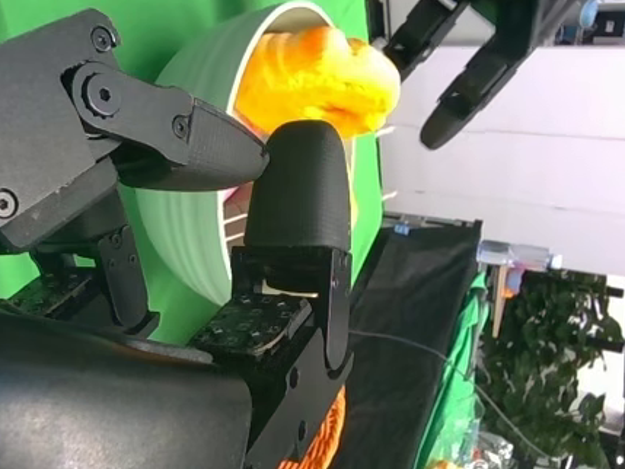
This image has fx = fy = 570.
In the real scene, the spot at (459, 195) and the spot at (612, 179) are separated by 0.64 meters, point to point.
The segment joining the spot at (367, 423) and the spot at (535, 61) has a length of 1.79 meters.
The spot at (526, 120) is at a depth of 2.43 meters.
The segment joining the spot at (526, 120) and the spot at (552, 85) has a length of 0.17 meters.
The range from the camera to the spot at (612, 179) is 2.41 meters.
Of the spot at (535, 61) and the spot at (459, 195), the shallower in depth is the spot at (535, 61).
